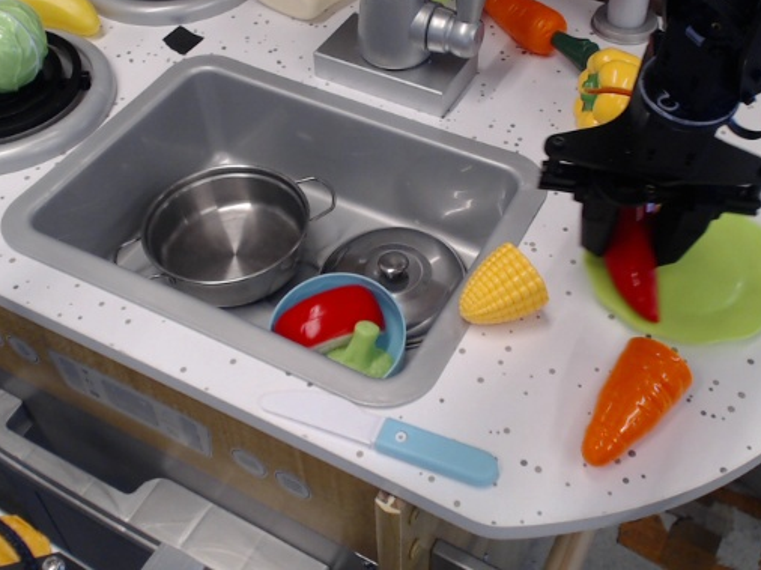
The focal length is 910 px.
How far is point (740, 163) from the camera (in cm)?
40.3
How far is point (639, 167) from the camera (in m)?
0.39
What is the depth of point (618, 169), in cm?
39.7
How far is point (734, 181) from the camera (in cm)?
39.7
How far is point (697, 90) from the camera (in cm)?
34.8
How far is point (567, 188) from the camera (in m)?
0.42
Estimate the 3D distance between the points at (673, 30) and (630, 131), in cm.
7.0
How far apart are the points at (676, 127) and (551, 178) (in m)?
0.07
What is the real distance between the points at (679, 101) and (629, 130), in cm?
5.2
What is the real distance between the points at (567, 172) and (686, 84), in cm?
8.1
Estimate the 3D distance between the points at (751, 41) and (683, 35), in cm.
3.2
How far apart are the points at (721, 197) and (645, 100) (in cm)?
7.8
